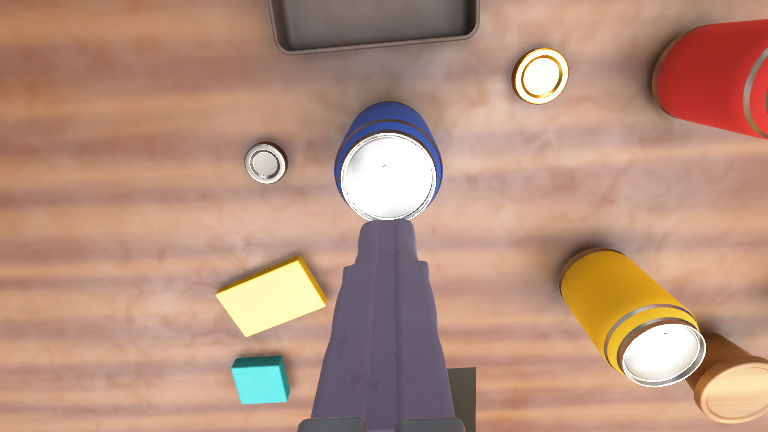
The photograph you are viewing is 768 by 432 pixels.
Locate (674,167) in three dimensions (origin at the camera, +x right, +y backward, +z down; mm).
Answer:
(242, -333, -40)

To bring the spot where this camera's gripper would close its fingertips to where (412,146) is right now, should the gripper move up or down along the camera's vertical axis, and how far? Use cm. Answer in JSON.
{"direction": "up", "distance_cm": 4.8}

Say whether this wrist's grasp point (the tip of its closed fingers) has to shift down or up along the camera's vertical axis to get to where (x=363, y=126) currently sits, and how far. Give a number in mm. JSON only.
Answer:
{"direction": "up", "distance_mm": 61}

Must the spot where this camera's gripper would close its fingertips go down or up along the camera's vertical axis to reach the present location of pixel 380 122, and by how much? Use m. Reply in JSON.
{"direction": "up", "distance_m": 0.062}

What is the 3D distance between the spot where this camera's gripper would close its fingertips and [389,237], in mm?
20

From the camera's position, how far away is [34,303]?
39.6 cm

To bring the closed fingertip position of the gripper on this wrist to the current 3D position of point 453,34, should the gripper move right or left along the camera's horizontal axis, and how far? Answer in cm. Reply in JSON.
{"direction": "right", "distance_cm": 4.9}

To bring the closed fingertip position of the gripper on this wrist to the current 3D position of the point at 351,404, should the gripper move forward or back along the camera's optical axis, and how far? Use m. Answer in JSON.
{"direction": "back", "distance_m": 0.091}

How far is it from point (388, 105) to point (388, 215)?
0.087m

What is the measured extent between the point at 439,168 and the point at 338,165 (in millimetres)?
59

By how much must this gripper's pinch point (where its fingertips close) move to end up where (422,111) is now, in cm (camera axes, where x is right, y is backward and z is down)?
(2.9, -15.1, -9.3)

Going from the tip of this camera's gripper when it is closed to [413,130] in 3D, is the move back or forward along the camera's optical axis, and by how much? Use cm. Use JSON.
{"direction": "forward", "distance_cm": 5.8}

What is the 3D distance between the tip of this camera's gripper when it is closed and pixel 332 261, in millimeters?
213

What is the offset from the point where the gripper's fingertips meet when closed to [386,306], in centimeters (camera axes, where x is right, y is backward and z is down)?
(-0.1, 6.0, 1.5)

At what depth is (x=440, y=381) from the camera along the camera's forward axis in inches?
3.21

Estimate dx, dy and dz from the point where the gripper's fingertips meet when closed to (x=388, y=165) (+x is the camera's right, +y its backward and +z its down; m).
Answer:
(0.001, -0.059, -0.038)

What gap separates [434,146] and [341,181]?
0.190 feet

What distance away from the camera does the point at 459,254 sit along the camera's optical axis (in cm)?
36.8

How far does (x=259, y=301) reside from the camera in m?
0.375

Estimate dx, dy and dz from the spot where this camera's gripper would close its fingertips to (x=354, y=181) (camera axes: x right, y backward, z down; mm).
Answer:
(-19, -63, -29)
